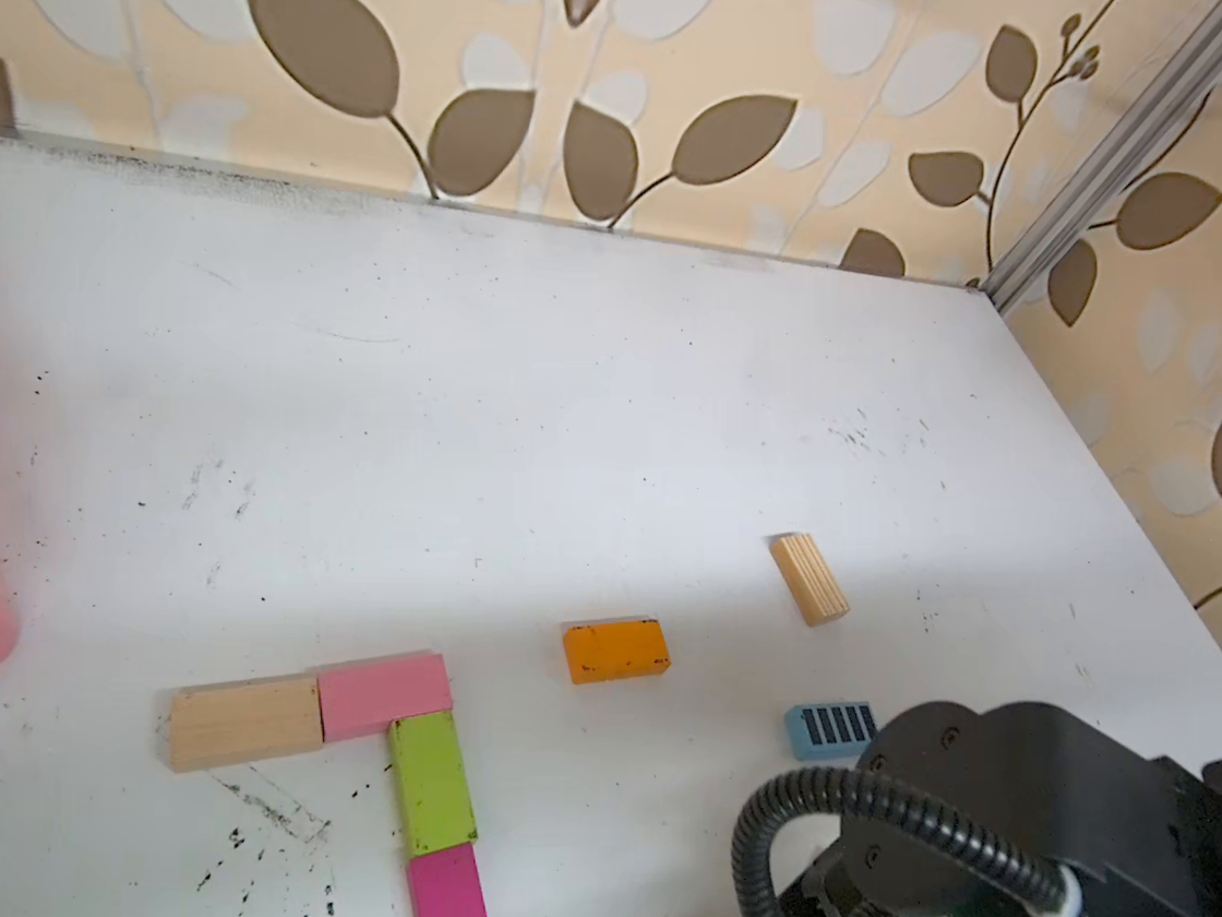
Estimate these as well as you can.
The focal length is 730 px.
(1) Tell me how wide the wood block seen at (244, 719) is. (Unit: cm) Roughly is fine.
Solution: around 3cm
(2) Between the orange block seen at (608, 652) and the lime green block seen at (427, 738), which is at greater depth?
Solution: the orange block
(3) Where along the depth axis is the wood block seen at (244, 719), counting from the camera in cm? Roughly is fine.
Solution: around 32cm
